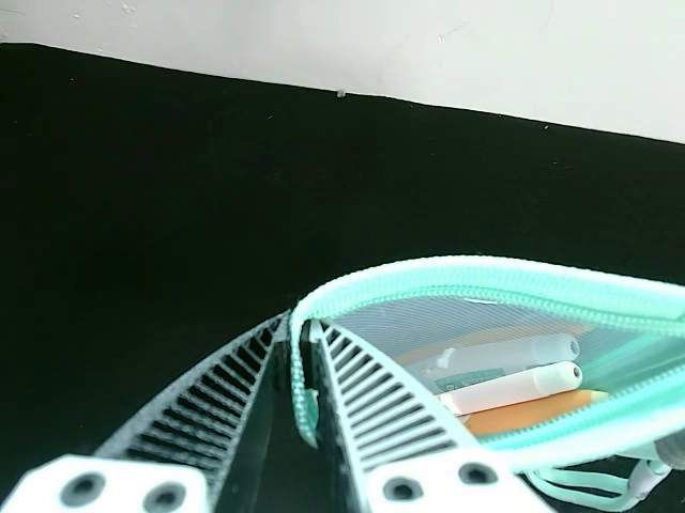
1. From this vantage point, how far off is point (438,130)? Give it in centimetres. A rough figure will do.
35 cm
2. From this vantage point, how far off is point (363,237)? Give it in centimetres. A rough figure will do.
33 cm
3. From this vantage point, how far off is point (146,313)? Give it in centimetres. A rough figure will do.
32 cm
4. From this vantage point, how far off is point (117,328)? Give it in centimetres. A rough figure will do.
31 cm
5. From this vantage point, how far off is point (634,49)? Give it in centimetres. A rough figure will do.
37 cm
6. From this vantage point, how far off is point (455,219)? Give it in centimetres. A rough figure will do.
33 cm
